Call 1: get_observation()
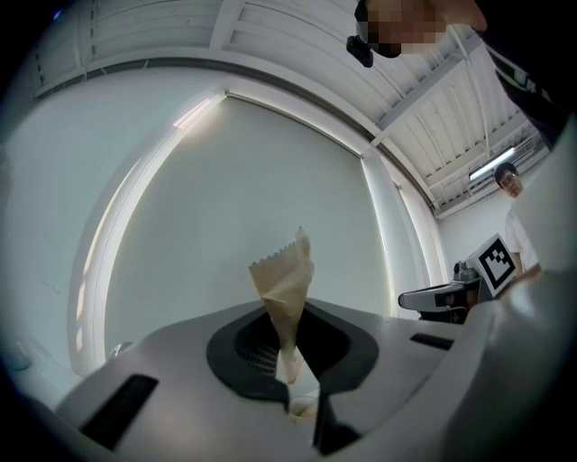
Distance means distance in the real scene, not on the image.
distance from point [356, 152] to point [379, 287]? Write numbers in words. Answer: One hundred fifty-two centimetres.
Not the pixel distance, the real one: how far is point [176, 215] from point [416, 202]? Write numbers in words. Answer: Two hundred seventy-five centimetres.
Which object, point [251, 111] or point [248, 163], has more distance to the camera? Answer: Point [251, 111].
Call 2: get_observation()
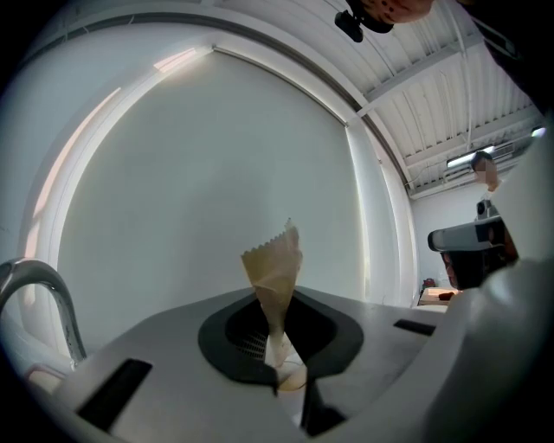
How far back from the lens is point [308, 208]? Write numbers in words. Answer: Sixty-two centimetres.
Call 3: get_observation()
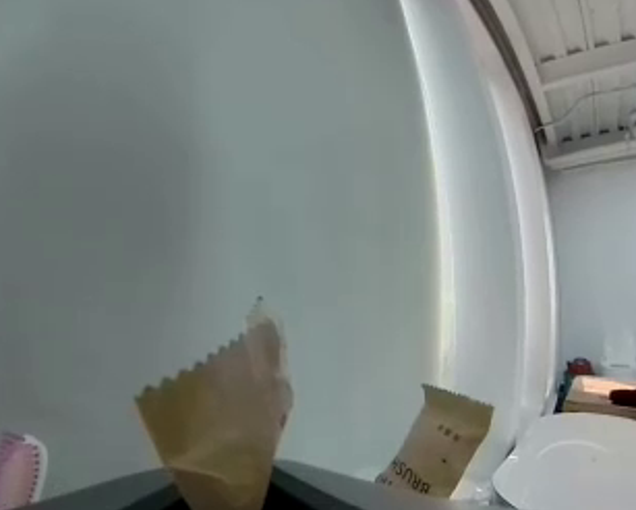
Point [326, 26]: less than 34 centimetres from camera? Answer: No.
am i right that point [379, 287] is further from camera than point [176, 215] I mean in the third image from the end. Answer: Yes.
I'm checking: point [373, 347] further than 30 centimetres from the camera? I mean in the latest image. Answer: Yes.
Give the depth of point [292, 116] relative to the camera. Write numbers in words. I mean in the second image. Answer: Seventy-five centimetres.
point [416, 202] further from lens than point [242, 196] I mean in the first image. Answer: Yes.
